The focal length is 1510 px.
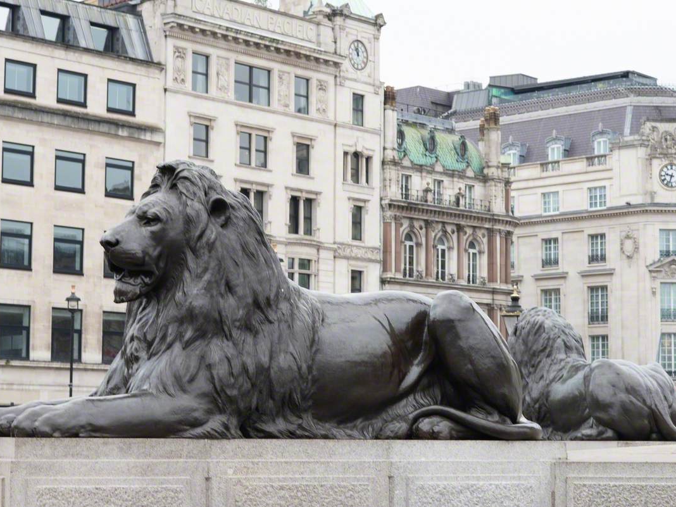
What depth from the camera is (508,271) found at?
7572cm

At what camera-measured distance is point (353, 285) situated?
66.8 m

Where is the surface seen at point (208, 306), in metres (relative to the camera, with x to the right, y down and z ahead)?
(-0.76, 0.31, 8.79)

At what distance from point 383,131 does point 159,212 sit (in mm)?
61768

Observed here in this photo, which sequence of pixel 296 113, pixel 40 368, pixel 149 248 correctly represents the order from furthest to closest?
pixel 296 113 > pixel 40 368 > pixel 149 248

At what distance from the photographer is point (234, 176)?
60992 millimetres

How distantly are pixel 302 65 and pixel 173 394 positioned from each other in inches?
2220

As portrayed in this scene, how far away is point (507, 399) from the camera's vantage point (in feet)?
32.1

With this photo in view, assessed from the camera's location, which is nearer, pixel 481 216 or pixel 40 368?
pixel 40 368

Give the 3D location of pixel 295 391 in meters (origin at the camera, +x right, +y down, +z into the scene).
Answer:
(-0.26, 0.84, 9.13)

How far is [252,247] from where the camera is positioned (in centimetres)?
907

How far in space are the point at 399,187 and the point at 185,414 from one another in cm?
6271

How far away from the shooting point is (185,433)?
8492mm

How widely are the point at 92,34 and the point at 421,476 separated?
50877 mm

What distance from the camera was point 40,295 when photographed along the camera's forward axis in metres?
54.4

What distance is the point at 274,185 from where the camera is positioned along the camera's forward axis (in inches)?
2461

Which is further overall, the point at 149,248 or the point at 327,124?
the point at 327,124

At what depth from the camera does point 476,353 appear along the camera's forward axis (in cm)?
970

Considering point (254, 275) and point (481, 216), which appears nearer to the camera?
point (254, 275)

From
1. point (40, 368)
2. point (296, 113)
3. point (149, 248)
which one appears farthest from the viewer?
point (296, 113)

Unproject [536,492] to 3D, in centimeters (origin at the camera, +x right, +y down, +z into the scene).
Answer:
(125, 151, 949)

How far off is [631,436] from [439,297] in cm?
430

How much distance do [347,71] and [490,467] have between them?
191ft
